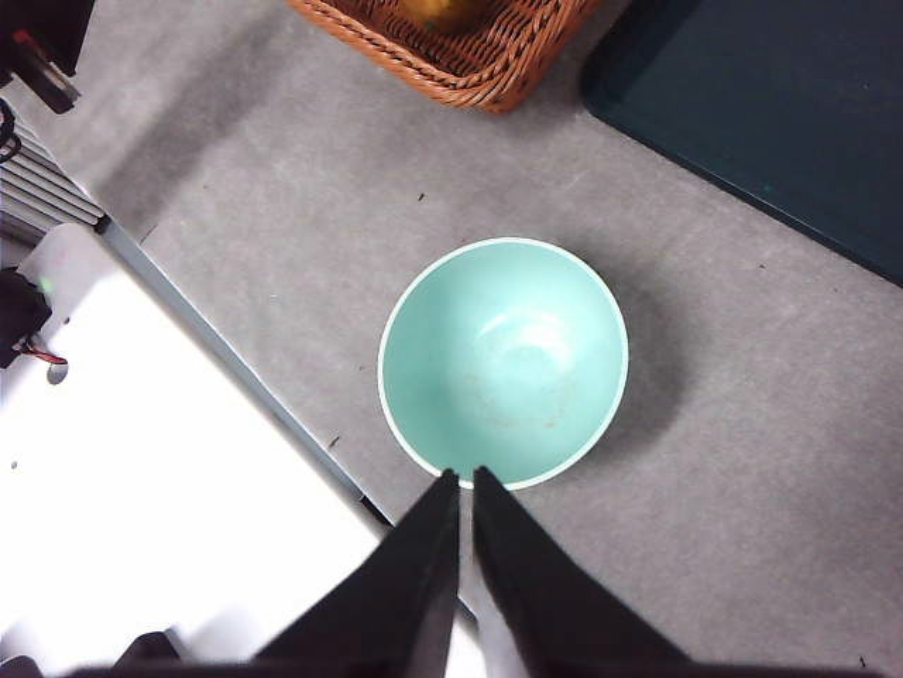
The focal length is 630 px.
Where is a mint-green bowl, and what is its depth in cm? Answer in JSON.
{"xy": [502, 346], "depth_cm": 35.2}
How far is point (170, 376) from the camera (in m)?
0.422
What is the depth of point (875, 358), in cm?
29.4
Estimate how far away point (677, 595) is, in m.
0.294
